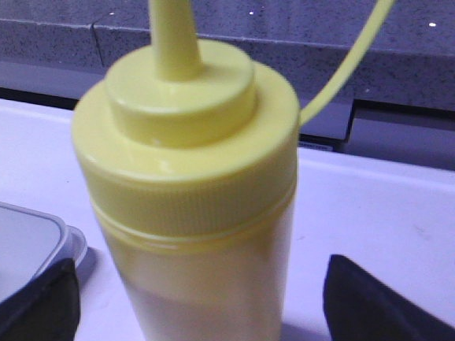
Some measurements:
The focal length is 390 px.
- end effector aim correction toward the bottle: Left: 0.7 cm, then up: 4.9 cm
